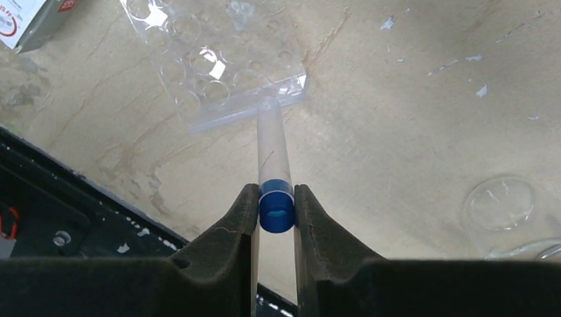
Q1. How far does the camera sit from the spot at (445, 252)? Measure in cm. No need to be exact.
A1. I'd estimate 29 cm.

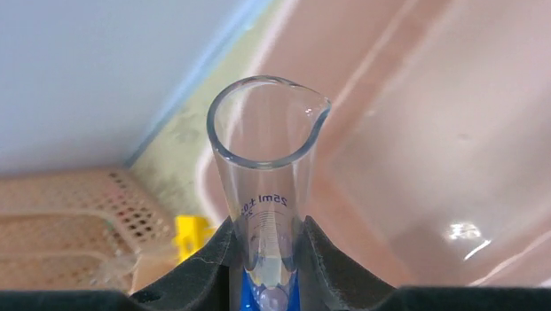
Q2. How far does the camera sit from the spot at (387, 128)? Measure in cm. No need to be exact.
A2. I'd estimate 35 cm.

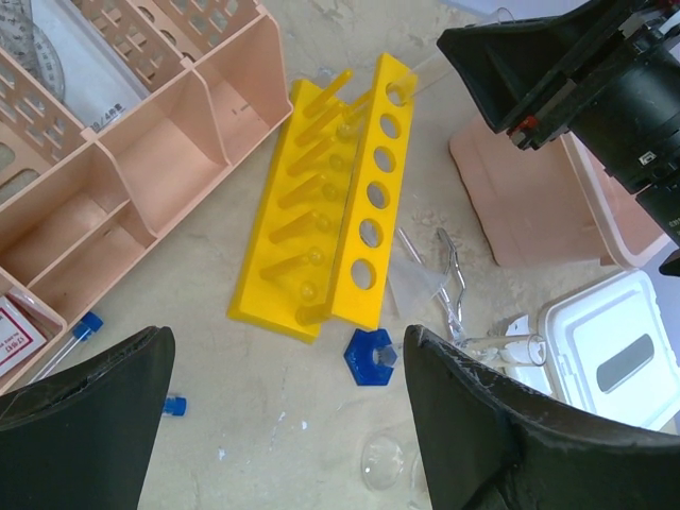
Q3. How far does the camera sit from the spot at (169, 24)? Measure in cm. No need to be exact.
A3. I'd estimate 36 cm.

